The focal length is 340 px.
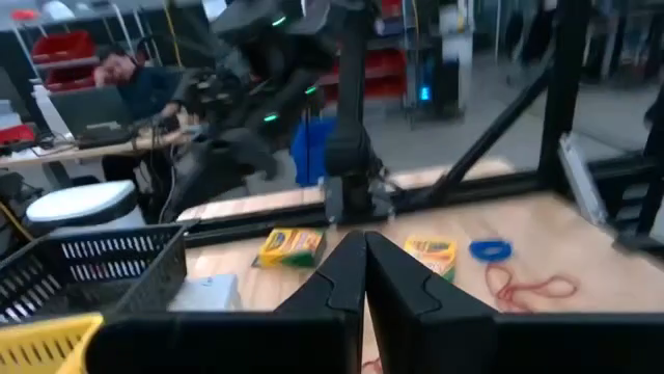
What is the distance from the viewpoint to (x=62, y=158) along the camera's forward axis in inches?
70.25

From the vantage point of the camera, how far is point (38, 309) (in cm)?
30.3

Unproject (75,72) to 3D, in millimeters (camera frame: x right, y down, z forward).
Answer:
(-2777, -1258, 3555)

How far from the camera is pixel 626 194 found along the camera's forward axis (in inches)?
24.42

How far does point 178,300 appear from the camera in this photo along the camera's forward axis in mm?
292

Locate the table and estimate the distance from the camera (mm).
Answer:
[467,220], 583 mm

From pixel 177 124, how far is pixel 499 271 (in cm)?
194.7

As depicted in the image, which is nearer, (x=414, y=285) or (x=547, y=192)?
(x=414, y=285)

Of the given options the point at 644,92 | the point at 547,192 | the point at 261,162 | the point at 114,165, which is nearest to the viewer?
the point at 261,162

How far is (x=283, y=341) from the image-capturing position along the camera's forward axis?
35mm

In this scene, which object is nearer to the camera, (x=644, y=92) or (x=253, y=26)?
(x=253, y=26)

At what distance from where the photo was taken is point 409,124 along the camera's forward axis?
3612mm

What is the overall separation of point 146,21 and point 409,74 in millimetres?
2942

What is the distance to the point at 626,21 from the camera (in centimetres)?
324.2

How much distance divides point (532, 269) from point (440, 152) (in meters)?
2.464

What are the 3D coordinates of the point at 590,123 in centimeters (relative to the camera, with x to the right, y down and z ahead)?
(215.4, -56.2, 279.7)

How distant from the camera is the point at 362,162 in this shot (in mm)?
571

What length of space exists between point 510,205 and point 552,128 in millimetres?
148
